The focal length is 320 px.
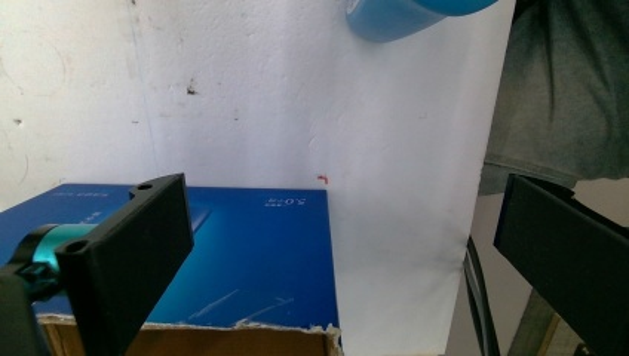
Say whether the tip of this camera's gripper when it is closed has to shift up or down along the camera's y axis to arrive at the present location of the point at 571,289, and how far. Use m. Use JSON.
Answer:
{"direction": "down", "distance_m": 0.018}

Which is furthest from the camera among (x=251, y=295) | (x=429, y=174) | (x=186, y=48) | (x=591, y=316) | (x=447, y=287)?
(x=447, y=287)

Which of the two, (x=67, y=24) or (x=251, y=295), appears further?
(x=67, y=24)

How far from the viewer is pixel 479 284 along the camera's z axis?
28.8cm

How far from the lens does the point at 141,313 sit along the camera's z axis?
0.07m

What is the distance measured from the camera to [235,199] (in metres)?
0.27

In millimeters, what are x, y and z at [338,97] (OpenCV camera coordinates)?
(20, -68, 269)

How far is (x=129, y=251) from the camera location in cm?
7.0

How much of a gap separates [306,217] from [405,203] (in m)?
0.11

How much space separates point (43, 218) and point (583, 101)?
1.616 feet

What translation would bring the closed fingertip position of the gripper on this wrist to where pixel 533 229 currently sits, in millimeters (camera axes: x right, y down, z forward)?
(48, 6, -30)

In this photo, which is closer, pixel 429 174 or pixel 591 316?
pixel 591 316

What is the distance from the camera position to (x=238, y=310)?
0.513 ft

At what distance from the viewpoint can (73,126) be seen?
10.88 inches

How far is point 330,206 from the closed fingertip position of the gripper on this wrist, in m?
0.19

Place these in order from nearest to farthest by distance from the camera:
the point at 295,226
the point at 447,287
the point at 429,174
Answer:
the point at 295,226, the point at 429,174, the point at 447,287

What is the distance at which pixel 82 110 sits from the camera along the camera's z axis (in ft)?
0.89

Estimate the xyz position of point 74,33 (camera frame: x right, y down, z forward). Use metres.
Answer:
(-0.189, -0.114, 0.251)

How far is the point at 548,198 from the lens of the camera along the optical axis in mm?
79

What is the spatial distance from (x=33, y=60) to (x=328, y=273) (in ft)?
0.94

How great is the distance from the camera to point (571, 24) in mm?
336

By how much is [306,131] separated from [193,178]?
112 mm

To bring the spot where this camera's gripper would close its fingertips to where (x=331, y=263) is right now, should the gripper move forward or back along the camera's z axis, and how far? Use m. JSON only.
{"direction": "forward", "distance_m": 0.082}

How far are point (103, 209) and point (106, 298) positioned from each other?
220 mm

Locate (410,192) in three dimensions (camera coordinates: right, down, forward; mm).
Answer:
(88, 13, 298)

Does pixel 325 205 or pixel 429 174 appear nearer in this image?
pixel 325 205

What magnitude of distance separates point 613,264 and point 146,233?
100 millimetres
